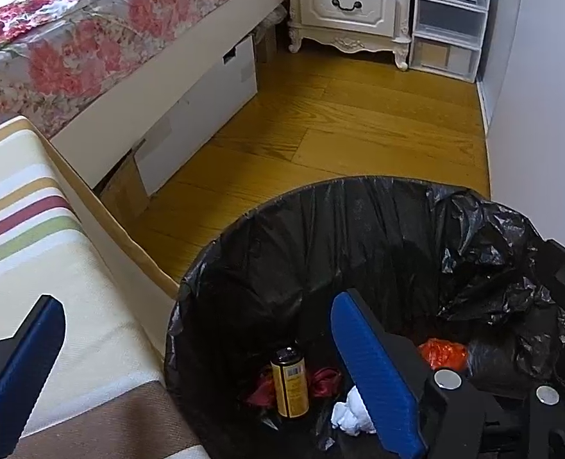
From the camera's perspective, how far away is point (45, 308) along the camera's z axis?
94 mm

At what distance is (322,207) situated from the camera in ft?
1.006

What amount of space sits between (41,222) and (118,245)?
193 millimetres

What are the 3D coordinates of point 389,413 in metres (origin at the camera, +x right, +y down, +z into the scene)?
(0.026, 0.041, 0.080)

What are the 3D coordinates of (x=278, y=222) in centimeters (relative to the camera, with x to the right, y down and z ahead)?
(-0.3, -0.5, 29.7)

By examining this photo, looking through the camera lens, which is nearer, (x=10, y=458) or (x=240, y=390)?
(x=10, y=458)

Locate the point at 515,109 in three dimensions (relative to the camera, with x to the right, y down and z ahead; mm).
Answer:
(677, -310, 936)

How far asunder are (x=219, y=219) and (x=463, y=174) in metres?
0.767

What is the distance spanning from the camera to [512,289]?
0.265 metres

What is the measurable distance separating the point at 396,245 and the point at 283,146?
966 mm

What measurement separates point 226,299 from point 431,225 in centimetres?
17.1

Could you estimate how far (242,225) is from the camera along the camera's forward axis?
0.281 m

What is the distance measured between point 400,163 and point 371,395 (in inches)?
45.88

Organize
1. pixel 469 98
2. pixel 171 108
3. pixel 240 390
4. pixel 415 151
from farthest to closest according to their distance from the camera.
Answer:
pixel 469 98, pixel 415 151, pixel 171 108, pixel 240 390

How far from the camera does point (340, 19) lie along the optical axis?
1.477m

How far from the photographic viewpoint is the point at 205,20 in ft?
3.214

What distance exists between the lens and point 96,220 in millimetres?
336

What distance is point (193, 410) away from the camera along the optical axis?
0.653 ft

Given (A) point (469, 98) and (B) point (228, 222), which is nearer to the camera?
(B) point (228, 222)

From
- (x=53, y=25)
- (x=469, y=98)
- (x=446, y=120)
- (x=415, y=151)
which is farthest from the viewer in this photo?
(x=469, y=98)

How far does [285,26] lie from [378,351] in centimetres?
176.4

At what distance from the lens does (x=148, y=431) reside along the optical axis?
0.393ft
